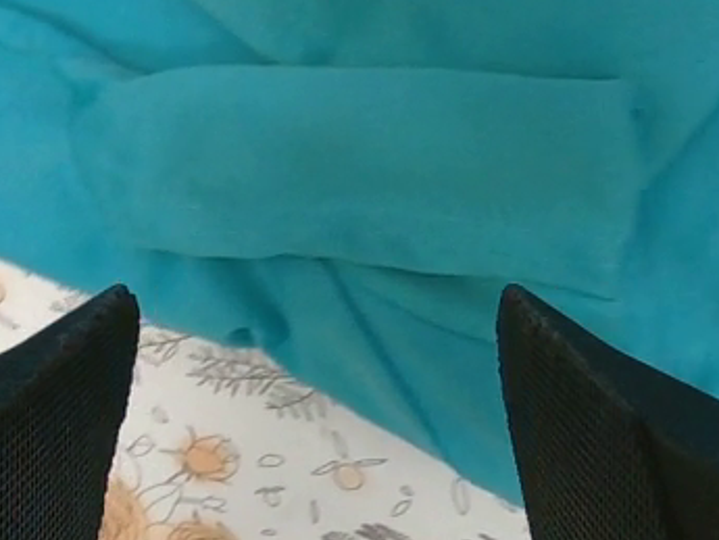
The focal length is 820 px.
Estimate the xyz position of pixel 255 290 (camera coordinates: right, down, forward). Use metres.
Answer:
(-0.031, 0.006, 0.243)

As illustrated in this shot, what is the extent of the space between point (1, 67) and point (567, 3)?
0.16m

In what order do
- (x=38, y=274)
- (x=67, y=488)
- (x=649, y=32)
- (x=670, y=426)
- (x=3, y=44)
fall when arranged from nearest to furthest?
(x=670, y=426)
(x=67, y=488)
(x=649, y=32)
(x=3, y=44)
(x=38, y=274)

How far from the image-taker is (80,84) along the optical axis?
23.3 centimetres

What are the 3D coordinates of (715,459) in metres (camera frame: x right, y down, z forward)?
(0.031, 0.017, 0.075)

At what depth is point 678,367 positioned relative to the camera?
0.726ft

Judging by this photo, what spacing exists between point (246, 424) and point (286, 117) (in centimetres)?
10.2

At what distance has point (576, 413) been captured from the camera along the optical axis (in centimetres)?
10.4

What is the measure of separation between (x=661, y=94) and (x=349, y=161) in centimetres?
8.1

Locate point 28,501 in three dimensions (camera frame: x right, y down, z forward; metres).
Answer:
(-0.038, 0.027, 0.095)

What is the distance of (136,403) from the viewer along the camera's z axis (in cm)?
27.1

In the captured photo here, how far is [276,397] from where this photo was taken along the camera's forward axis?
260mm

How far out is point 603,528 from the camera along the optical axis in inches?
3.76

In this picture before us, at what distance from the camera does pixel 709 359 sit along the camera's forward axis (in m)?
0.22

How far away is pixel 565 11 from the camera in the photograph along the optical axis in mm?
197

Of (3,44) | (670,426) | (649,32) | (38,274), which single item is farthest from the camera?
(38,274)

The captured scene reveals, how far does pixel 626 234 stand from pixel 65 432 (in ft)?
0.48

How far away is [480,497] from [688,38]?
0.14 meters

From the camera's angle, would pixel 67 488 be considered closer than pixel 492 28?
Yes

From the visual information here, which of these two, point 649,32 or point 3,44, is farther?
point 3,44

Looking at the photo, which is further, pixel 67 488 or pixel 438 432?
pixel 438 432

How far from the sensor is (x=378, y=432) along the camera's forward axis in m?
0.26

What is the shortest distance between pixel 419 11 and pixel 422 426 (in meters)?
0.12
